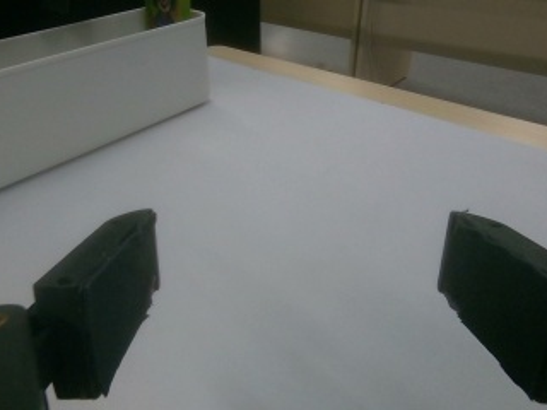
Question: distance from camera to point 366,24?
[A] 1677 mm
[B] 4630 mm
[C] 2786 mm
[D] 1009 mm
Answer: [A]

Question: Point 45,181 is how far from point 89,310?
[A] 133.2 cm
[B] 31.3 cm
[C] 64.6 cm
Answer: [B]

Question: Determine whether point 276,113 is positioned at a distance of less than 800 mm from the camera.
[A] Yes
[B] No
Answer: [A]

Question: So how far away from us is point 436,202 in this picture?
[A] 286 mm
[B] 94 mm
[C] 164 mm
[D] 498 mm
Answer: [A]

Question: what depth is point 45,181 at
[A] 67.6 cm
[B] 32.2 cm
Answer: [B]

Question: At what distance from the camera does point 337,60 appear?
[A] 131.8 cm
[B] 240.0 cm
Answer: [B]

